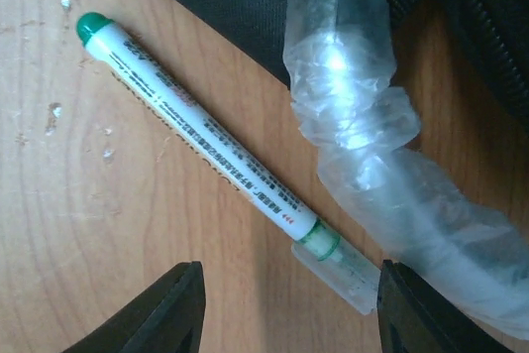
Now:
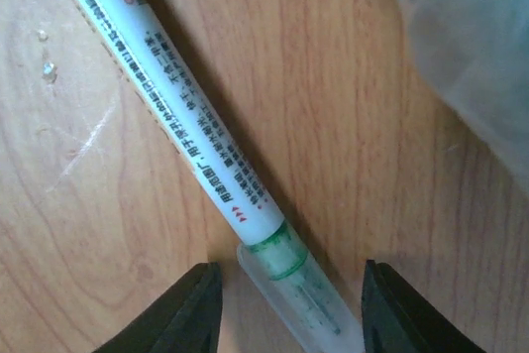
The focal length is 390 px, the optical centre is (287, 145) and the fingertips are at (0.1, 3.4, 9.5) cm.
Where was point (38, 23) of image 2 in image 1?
[106, 125]
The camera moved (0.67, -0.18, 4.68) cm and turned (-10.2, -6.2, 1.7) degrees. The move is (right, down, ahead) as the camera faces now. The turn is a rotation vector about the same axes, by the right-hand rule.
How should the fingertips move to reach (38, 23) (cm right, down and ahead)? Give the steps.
In image 1: (106, 125)
Lens distortion: small
Without the rotation = (106, 125) rotated by (10.2, 6.2, -1.7) degrees = (150, 61)
Parallax in x = 150 - 38 = 112 px
Pixels from centre = 150 - 287 = -137 px
Depth = (focal length · move right - pixels from centre · move ahead) / parallax = (390 · 0.67 - (-137) · 4.68) / 112 = (261.3 - (-641.16)) / 112 = 902.46 / 112 = 8.1 cm
Right of the camera = (x - centre x) · depth / focal length = (38 - 287) · 8.1 / 390 = -5.2 cm
Down from the camera = (y - centre y) · depth / focal length = (23 - 145) · 8.1 / 390 = -2.5 cm
Offset = (right, down, depth) - fingertips = (-5.2, -2.5, 8.1) - (0.1, 3.4, 9.5) = (-5.3, -5.9, -1.4) cm
If I closed now, would that point be between the fingertips? no
